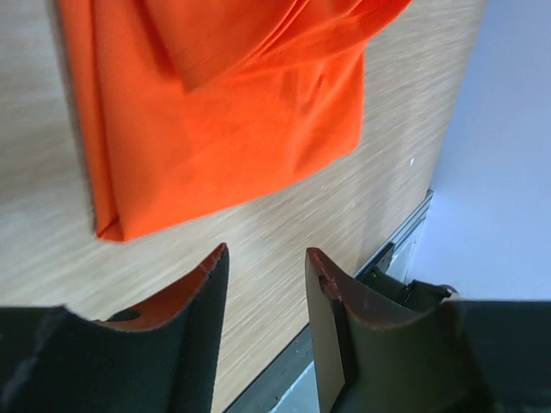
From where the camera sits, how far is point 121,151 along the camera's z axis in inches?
5.89

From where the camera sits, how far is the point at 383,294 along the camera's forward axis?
0.551 metres

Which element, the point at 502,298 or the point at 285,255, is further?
the point at 502,298

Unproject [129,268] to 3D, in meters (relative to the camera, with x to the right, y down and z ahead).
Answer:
(-0.086, 0.035, 0.197)

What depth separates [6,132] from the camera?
12.6 centimetres

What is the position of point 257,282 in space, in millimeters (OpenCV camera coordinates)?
(-17, 70, 320)

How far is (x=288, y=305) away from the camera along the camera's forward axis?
1.306ft

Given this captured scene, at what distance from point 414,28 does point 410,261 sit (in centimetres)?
63.1

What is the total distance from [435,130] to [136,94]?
56.9cm

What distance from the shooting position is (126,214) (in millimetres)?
160

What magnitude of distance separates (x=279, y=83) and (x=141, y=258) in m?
0.134

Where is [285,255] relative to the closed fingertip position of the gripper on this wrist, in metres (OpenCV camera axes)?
(0.013, 0.030, 0.193)

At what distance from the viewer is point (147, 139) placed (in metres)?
0.156

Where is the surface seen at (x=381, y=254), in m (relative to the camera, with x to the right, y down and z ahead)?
(0.193, 0.084, 0.616)

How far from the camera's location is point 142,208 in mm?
164

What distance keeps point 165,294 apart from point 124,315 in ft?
0.055

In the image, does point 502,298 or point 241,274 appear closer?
point 241,274

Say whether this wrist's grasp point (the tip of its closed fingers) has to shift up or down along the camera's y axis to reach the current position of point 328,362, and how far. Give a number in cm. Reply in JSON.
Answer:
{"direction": "down", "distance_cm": 2.2}

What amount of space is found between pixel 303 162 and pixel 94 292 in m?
0.161

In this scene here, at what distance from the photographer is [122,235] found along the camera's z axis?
167mm

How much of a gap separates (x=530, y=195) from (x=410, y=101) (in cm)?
38.3

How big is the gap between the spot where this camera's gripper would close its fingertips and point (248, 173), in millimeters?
77

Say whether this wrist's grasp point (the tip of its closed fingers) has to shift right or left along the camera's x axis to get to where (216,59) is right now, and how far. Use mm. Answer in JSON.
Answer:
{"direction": "left", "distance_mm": 21}

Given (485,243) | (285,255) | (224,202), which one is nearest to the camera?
(224,202)

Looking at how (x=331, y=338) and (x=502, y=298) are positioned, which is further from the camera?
(x=502, y=298)

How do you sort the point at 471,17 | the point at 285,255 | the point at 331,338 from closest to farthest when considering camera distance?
the point at 331,338
the point at 285,255
the point at 471,17

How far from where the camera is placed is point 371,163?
423 mm
